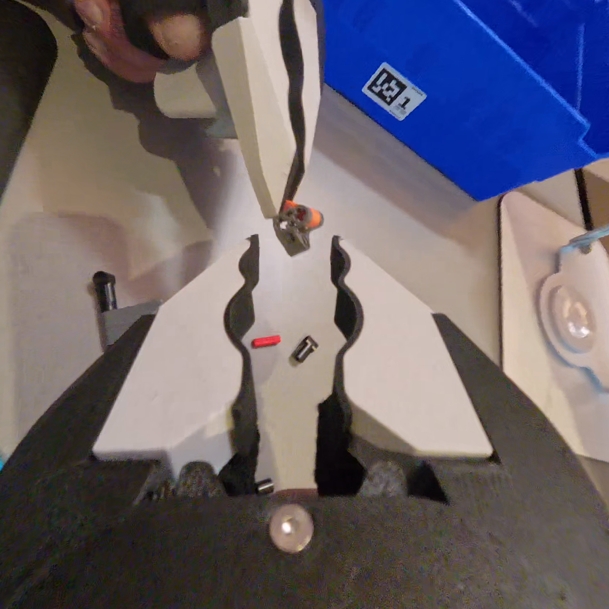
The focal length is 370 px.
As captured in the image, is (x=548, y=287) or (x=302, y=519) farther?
(x=548, y=287)

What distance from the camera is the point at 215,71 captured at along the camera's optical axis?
131 millimetres

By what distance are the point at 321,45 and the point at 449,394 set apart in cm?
17.2

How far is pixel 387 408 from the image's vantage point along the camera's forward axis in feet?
0.24

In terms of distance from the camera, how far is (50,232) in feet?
0.57

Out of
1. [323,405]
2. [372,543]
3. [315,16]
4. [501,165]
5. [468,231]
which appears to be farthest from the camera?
[468,231]

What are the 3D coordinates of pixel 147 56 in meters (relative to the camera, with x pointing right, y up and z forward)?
(-0.076, 0.119, 0.164)

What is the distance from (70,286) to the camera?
173mm

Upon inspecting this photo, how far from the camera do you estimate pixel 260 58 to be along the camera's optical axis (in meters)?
0.12

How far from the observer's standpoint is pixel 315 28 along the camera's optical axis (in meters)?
0.16

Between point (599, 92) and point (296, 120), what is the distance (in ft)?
0.93

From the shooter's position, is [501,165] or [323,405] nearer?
[323,405]

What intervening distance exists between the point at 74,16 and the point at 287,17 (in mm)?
147

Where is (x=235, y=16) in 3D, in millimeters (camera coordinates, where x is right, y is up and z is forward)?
(-22, 93, 109)

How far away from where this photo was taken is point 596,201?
0.43 m

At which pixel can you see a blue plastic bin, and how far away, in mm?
(472, 29), 201 mm

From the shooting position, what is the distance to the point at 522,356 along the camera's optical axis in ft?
1.01

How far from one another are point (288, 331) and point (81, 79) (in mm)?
186
